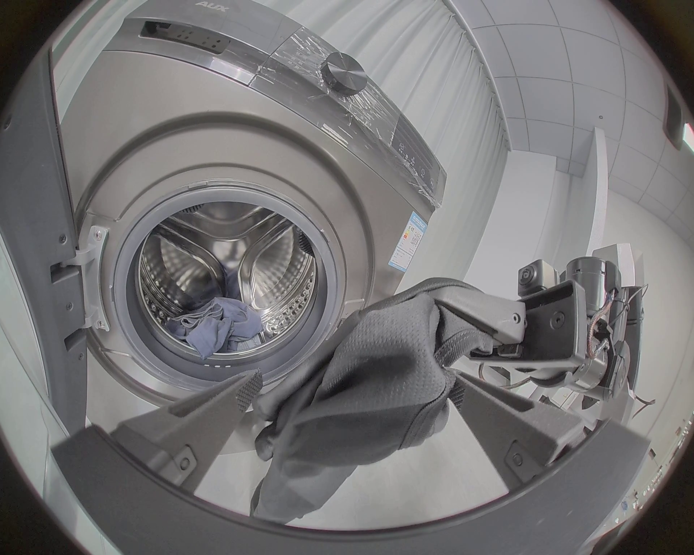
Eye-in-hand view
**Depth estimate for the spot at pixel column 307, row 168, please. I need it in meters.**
0.203

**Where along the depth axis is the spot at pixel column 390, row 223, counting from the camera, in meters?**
0.300

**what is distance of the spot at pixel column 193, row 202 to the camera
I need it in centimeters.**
14.8

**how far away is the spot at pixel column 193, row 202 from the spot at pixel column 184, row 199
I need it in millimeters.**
9

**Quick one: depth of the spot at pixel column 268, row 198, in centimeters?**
18.9

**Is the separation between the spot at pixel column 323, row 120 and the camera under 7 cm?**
nope

